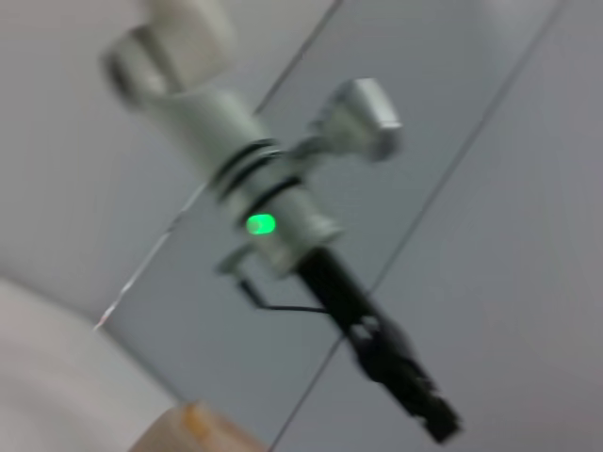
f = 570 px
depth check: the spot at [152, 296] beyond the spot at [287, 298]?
yes

